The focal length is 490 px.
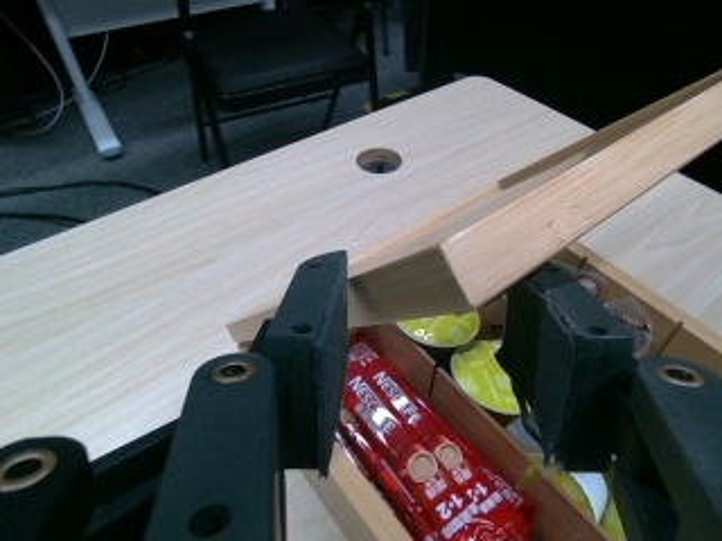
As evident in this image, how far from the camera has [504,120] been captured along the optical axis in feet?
1.94

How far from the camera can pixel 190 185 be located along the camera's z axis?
50.4cm

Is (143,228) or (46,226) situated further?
(46,226)

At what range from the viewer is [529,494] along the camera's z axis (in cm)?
24.1

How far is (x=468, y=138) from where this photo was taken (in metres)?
0.57

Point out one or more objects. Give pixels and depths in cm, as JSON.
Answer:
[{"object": "wooden lid", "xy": [630, 158], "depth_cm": 9.5}]

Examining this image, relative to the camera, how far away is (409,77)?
6.543 feet

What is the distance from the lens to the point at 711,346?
10.79 inches

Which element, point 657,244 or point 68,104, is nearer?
point 657,244

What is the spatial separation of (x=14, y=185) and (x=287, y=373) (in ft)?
5.94

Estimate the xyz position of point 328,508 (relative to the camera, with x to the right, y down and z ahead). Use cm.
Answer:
(-1.8, 13.7, 28.1)

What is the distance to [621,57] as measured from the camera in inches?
39.34

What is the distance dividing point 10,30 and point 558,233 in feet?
6.97

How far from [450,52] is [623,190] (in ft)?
5.38

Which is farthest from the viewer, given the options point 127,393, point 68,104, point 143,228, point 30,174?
point 68,104

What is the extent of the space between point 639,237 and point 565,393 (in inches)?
17.28

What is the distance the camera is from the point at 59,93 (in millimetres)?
1763

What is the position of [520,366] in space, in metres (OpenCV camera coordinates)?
(0.030, 0.018, 0.090)
